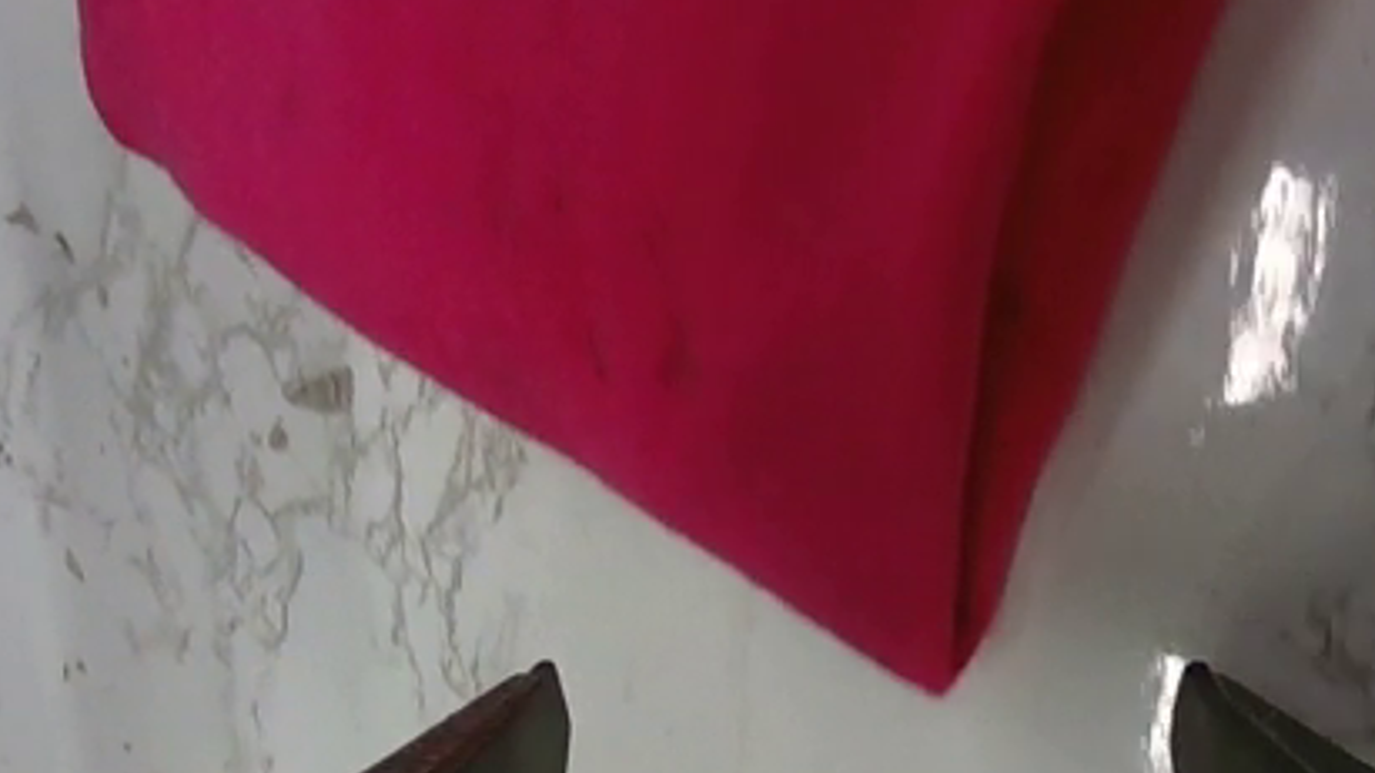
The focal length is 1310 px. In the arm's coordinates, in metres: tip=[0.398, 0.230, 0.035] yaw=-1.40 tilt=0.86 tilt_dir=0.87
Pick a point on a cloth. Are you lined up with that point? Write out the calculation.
Cloth: pixel (694, 78)
Where the gripper would land if it went straight down: (950, 664)
Gap right in the picture ≈ -0.021 m
Gap up in the picture ≈ 0.069 m
Picture right, in the arm's axes = (cos(yaw), sin(yaw)) = (cos(-1.40), sin(-1.40)) = (0.170, -0.985)
Picture up, in the arm's axes = (-sin(yaw), cos(yaw)) = (0.985, 0.170)
Move = gap right · picture right + gap up · picture up = -0.021 · (0.170, -0.985) + 0.069 · (0.985, 0.170) = (0.064, 0.032) m
Target = tip + move = (0.398, 0.230) + (0.064, 0.032) = (0.462, 0.262) m
Distance to move = √(0.064² + 0.032²) = 0.072 m
Lined up (within 0.02 m)? 0.072 ≥ 0.02, so no
